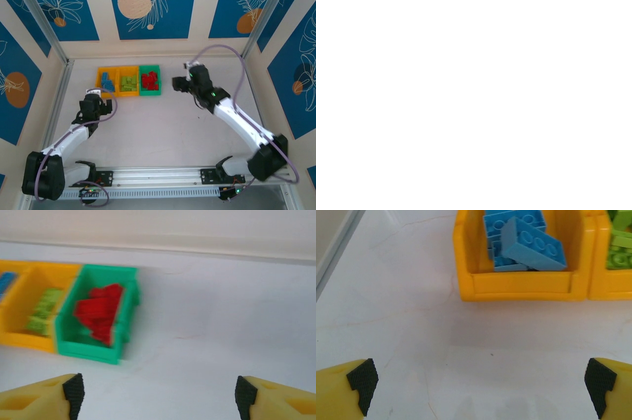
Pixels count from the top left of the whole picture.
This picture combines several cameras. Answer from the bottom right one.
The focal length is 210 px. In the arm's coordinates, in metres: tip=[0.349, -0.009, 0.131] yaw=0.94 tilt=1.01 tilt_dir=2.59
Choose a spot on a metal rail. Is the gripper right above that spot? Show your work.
Metal rail: at (340, 242)
Going straight down, the gripper lands at: (494, 395)
Offset right in the image ~ -0.242 m
Offset up in the image ~ 0.231 m
Image right, in the arm's axes = (cos(yaw), sin(yaw)) = (cos(0.94), sin(0.94)) = (0.590, 0.808)
Image up, in the arm's axes = (-sin(yaw), cos(yaw)) = (-0.808, 0.590)
Move = offset right * image right + offset up * image up = -0.242 * (0.590, 0.808) + 0.231 * (-0.808, 0.590) = (-0.329, -0.059) m
Target = tip + move = (0.349, -0.009) + (-0.329, -0.059) = (0.020, -0.068) m
Distance to move = sqrt((-0.329)**2 + (-0.059)**2) = 0.334 m
Lined up (within 0.02 m)? 0.334 >= 0.02, so no
